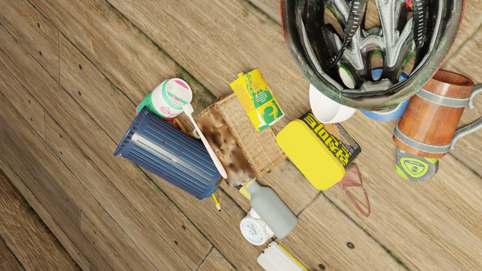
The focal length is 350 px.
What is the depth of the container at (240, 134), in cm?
76.1
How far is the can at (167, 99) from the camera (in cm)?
90.1
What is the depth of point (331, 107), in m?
0.562
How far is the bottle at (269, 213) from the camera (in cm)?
82.6
